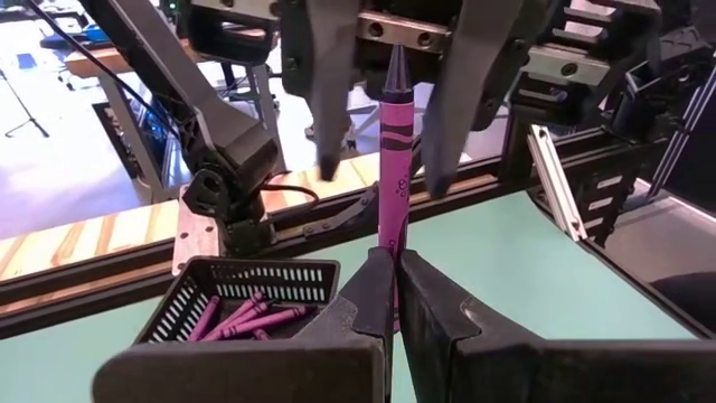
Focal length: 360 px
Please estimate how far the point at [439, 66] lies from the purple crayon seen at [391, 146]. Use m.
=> Close to 0.084 m.
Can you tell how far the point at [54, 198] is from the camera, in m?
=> Around 1.891 m.
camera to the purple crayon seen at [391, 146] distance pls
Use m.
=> That's 0.095 m.
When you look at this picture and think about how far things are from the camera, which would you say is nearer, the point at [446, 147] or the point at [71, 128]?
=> The point at [446, 147], it seems.
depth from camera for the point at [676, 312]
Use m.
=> 0.343 m.
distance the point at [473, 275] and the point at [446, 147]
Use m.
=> The distance is about 0.311 m.
